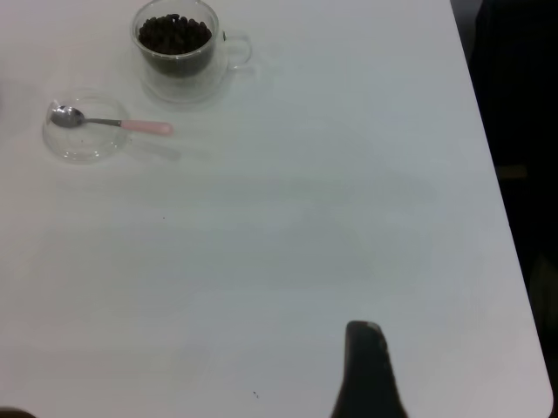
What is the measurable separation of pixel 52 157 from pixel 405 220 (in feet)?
1.19

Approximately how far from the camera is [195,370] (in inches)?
17.59

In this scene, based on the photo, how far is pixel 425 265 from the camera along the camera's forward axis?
50.1 centimetres

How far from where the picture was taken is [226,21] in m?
0.65

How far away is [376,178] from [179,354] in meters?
0.26

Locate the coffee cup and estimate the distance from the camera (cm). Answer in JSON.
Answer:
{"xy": [177, 49], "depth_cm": 54.1}

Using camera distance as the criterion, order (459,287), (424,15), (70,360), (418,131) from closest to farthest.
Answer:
(70,360), (459,287), (418,131), (424,15)

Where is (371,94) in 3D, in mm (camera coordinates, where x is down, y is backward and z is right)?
(-135, -600, 110)

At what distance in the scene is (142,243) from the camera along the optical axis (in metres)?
0.50

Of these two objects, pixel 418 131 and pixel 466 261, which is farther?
pixel 418 131

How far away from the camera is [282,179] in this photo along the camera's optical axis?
541 millimetres

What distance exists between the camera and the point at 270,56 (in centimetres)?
62.2

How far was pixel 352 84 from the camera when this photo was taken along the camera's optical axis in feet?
1.99

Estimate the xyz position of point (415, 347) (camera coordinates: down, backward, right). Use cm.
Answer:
(11.6, -46.3, 12.2)

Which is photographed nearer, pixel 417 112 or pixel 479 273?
pixel 479 273

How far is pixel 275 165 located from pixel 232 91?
10.9cm

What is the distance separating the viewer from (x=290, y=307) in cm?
47.6

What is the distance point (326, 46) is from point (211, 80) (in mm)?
146
